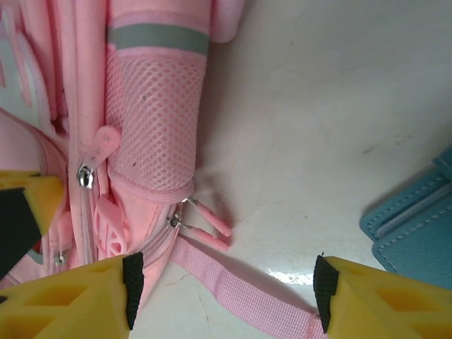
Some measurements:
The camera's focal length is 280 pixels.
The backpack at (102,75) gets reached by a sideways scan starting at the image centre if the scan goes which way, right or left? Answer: left
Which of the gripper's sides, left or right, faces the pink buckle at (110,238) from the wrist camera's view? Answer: left
